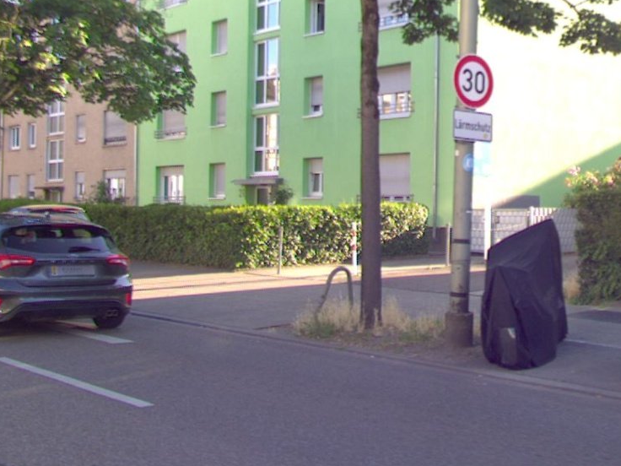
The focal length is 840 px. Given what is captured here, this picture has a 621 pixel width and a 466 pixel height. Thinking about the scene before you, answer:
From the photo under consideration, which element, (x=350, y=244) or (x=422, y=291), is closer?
(x=422, y=291)

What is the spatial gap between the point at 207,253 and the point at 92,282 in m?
10.6

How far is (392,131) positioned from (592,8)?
1512cm

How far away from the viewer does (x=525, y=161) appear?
25770mm

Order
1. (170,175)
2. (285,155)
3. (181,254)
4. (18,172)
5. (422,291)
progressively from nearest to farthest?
(422,291) → (181,254) → (285,155) → (170,175) → (18,172)

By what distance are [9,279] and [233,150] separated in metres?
23.5

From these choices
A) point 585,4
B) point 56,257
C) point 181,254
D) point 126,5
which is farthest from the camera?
point 181,254

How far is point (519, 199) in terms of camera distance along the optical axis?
84.2 feet

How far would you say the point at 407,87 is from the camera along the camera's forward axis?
25806mm

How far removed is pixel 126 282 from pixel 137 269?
10.3 inches

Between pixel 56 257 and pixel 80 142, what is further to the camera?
pixel 80 142

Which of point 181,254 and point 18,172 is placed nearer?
point 181,254

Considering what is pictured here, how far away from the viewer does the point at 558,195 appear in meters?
26.9

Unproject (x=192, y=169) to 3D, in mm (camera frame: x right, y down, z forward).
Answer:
(-4558, -2510, 35223)

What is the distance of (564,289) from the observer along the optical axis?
864 centimetres

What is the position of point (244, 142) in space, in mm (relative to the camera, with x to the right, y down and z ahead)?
(-2358, -3300, 32329)

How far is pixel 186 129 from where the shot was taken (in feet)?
117

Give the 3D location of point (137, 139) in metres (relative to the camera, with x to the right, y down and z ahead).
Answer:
(-7.36, -4.01, 38.83)

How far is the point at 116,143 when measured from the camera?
41.3 metres

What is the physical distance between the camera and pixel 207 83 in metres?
34.3

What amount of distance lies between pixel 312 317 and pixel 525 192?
16775 mm

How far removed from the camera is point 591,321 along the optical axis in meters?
10.2

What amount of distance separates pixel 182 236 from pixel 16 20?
6.45m
